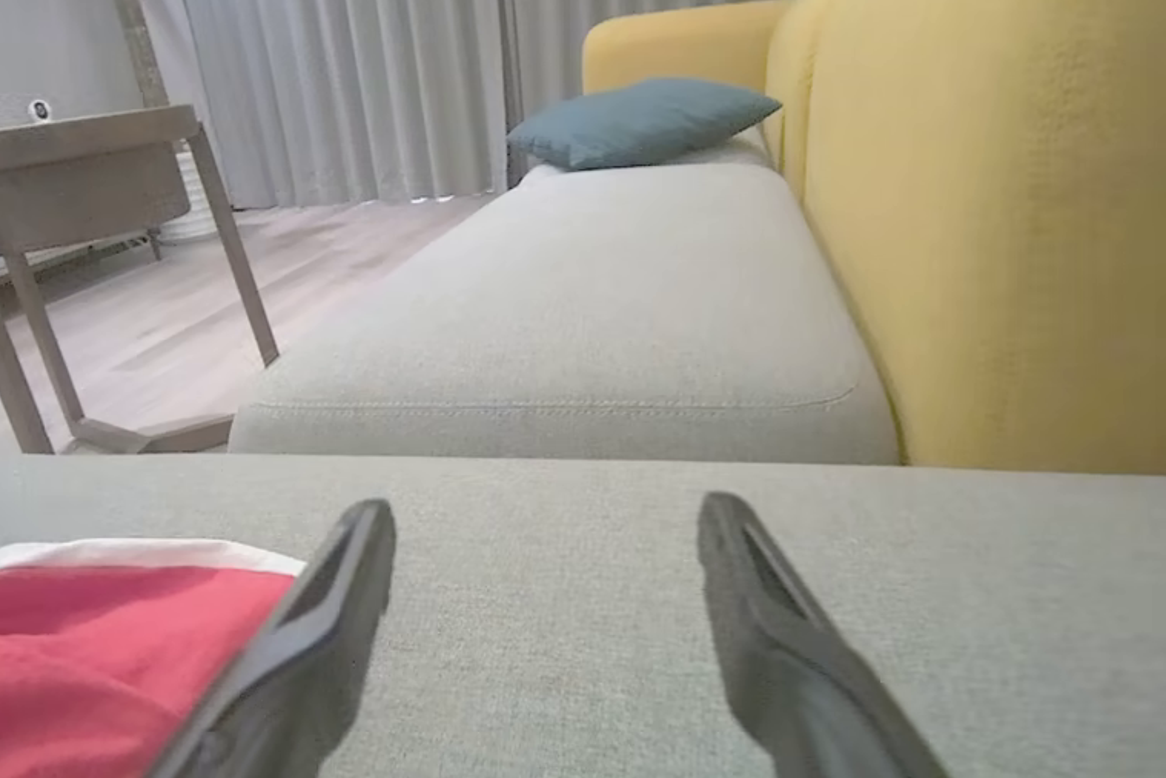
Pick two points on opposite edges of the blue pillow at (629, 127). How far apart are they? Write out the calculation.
Physical size: about 51.5 cm
Opposite edges: (527, 153), (761, 94)
Size in pixels = sqrt((761 - 527)^2 + (153 - 94)^2) = 241 px
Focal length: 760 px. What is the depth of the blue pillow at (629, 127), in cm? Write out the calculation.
Depth = focal length * physical size / size in pixels = 760 * 51.5 / 241 = 162.4 cm
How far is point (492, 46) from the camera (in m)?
3.405
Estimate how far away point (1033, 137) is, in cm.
40.2
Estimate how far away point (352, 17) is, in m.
3.479
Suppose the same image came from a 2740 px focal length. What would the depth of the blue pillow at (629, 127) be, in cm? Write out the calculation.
Depth = focal length * physical size / size in pixels = 2740 * 51.5 / 241 = 585.5 cm
